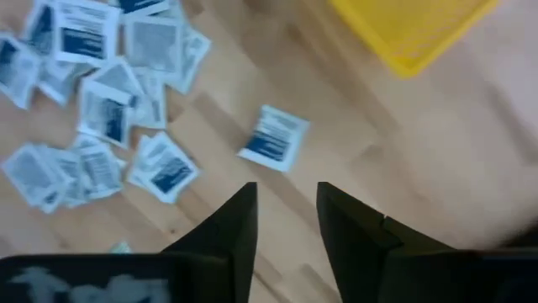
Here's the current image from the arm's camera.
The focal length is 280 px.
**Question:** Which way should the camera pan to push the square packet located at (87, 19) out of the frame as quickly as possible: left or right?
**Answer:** Right.

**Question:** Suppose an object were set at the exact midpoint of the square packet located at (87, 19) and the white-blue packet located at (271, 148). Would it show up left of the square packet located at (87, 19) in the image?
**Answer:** No.

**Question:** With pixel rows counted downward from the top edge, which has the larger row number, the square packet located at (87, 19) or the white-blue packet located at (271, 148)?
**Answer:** The white-blue packet.

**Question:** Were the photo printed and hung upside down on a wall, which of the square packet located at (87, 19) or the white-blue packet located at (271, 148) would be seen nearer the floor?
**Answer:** The square packet.

